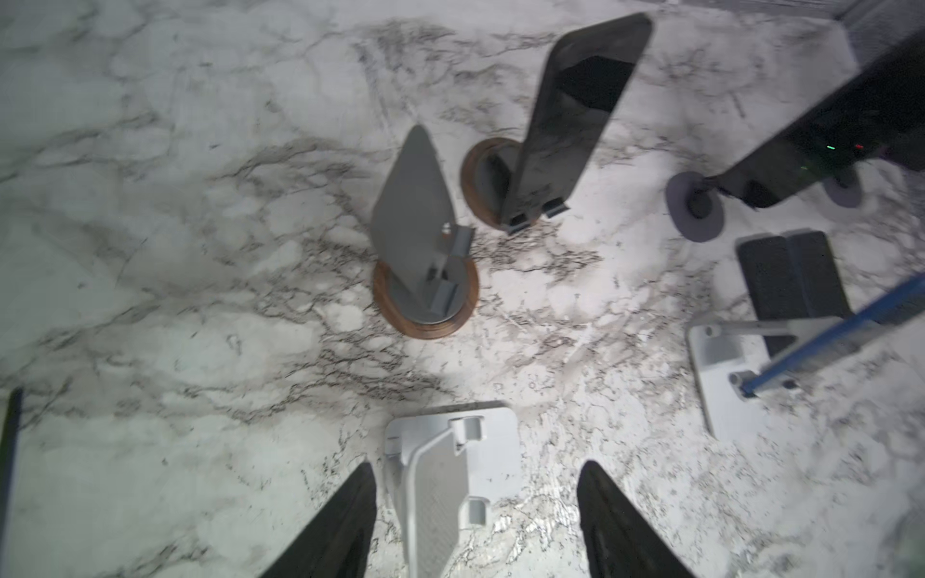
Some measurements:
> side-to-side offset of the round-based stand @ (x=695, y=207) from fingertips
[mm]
right: 259 mm
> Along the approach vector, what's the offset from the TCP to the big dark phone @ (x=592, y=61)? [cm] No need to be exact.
about 15 cm
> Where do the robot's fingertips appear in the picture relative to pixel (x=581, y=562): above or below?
above
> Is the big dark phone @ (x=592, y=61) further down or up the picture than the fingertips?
up
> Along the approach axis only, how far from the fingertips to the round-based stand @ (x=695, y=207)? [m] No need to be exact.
about 0.31 m
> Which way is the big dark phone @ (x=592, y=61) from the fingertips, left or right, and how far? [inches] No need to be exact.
right: 3 in
